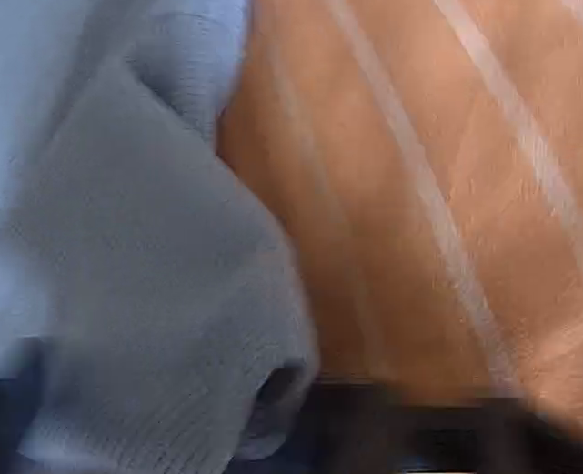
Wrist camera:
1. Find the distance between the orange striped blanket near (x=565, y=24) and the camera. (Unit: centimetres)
11.6
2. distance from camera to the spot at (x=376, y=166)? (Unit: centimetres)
14.1
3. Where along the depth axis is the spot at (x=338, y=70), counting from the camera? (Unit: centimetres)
15.5
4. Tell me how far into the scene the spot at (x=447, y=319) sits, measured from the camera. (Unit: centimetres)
12.3
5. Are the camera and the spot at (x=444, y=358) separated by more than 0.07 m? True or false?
True
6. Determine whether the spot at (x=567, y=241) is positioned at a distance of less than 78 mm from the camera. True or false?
False
